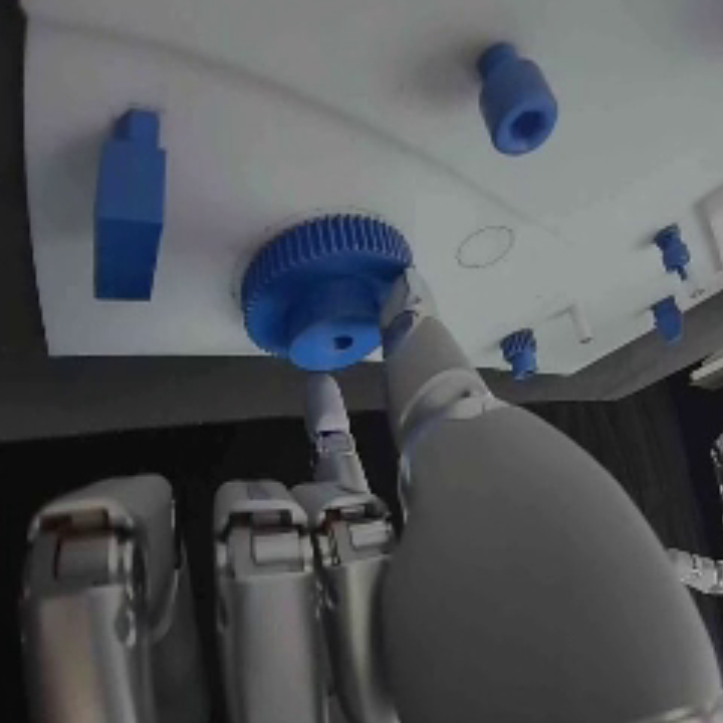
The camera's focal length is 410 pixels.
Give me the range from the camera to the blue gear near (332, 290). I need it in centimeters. 12.4
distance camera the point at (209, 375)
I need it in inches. 7.3
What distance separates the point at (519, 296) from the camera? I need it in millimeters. 189
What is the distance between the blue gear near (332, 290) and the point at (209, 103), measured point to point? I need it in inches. 2.3
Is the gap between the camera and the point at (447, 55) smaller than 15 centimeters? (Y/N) Y
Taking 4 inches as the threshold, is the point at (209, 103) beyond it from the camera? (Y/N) N
